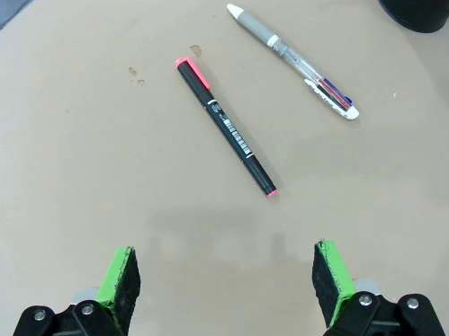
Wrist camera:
Measured from the camera, the spot at (412, 233) is 22.5 cm away.
The 3D distance between the spot at (412, 233) and the silver-white pen near (295, 58) comes to 16.7 cm.
Along the camera's viewing axis, the spot at (384, 90) is 24.0 cm out.
In camera coordinates, the silver-white pen near (295, 58) has a depth of 24.5 cm.
Taking depth into account, the spot at (3, 184) and the spot at (382, 226) are 34.5 cm apart.
